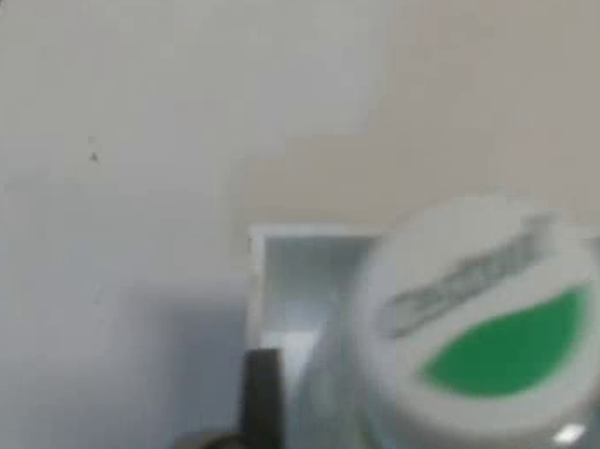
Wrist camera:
> How far away does point (472, 26) sit from the point where this was shot?
[a] 0.53 m
[b] 0.75 m
[c] 0.37 m
[d] 0.26 m
c
> Give me the depth of point (163, 398).
[a] 0.52 m
[b] 0.83 m
[c] 0.20 m
[d] 0.32 m
d
> What depth does the camera see point (236, 287) at?
[a] 0.10 m
[b] 0.33 m
[c] 0.19 m
b
> How far is point (479, 19) from where the picture was taken?
[a] 0.37 m
[b] 0.21 m
a
> Estimate depth: point (287, 75).
[a] 0.10 m
[b] 0.19 m
[c] 0.05 m
[d] 0.37 m
d
> what is distance of point (452, 137) to the camera
[a] 1.05 m
[b] 0.51 m
[c] 0.73 m
[d] 0.36 m
d
> Estimate the distance from the camera to point (351, 133).
[a] 0.71 m
[b] 0.36 m
b
